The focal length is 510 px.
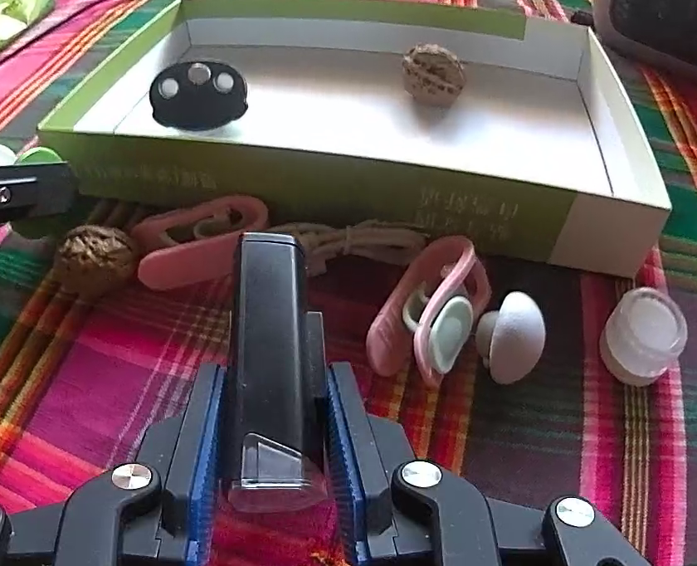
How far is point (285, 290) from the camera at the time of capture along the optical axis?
120 millimetres

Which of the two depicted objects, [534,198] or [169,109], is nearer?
[534,198]

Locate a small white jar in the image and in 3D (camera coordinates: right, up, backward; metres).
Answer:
[644,334], at (0.092, -0.017, -0.138)

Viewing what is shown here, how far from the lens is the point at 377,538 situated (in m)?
0.072

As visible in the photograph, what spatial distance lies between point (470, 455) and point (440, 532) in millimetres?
69

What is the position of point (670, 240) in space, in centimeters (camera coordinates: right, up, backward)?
(13.6, 1.5, -18.4)

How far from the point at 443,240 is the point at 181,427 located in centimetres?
10.0

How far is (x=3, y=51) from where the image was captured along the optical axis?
313 mm

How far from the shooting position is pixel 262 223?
166 millimetres

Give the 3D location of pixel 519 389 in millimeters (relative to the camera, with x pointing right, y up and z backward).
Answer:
(52, -32, -146)

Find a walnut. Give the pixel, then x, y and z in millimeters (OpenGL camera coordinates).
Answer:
[96,260], at (-81, 7, -150)

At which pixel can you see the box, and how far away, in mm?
(356, 192), 165 mm

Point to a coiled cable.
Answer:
(356,237)

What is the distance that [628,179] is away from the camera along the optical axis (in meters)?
0.178

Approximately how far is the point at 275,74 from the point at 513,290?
0.562ft

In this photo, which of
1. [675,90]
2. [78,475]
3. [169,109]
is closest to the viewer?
[78,475]

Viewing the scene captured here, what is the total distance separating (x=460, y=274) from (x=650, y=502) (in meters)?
0.091

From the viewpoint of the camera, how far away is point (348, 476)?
82mm

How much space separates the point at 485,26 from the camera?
243 mm

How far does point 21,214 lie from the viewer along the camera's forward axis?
141 mm

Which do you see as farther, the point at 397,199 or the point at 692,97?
the point at 692,97
